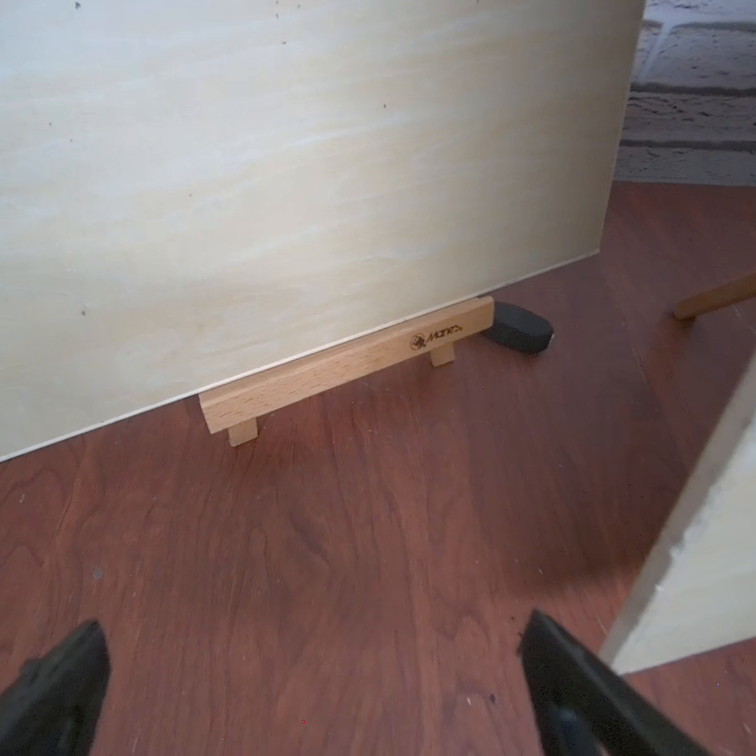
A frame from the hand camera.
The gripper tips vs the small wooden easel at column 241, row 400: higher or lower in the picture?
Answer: lower
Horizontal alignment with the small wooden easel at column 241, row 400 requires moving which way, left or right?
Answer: left
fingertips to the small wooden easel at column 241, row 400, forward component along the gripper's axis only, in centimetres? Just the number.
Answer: 14.9
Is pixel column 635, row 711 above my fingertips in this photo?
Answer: no
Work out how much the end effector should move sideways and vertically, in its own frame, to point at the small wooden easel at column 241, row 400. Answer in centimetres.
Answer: left by 4.3; down by 2.5
